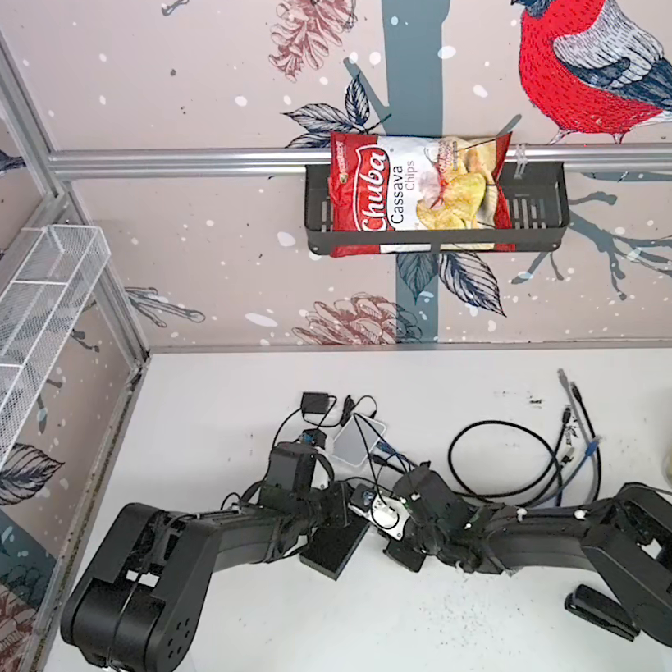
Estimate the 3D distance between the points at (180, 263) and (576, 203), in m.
0.740
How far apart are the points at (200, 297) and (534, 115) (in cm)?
70.9
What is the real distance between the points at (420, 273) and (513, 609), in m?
0.644
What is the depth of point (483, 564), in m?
0.717
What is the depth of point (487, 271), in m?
1.181
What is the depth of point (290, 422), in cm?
78.4
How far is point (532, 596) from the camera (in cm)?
89.7
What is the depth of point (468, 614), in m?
0.882
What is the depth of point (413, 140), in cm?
89.4
